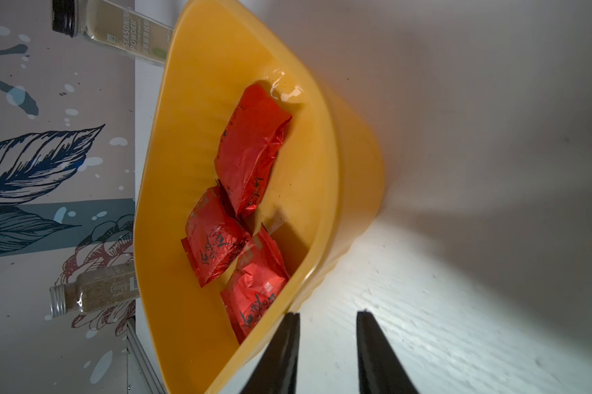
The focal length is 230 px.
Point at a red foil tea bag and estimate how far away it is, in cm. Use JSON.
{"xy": [252, 135], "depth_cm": 16.3}
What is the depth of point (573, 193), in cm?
8.5
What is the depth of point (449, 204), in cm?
11.1
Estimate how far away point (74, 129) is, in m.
0.423
